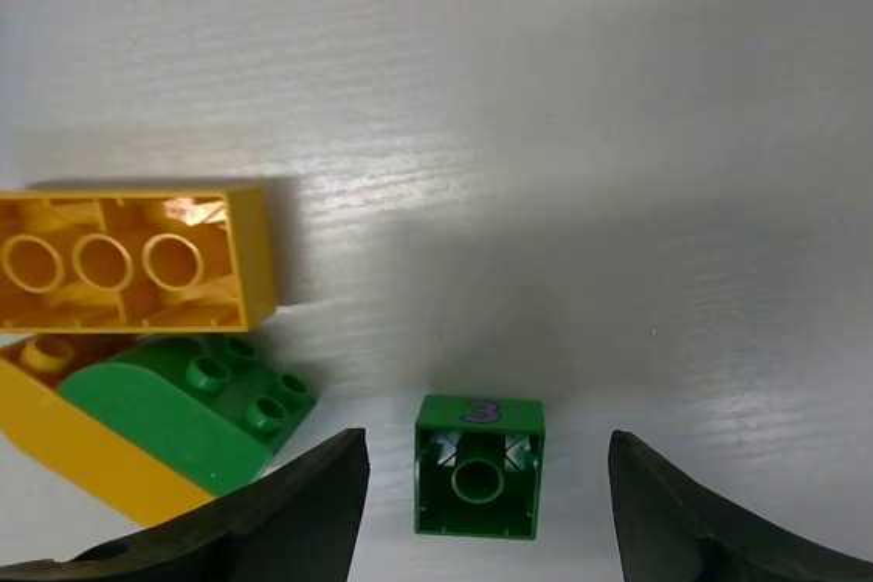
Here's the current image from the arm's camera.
In the image, to move the green curved brick near (177, 413) to the yellow brick near (131, 263), is the direction down or up?
up
which way does the green curved brick near (177, 413) need to move to get to the small green brick near (478, 464)? left or right?
right
In image coordinates, must the small green brick near (478, 464) move up or down to reach the yellow brick near (131, 263)?
up
Gripper needs to line up with the yellow brick near (131, 263). Right or left?
left
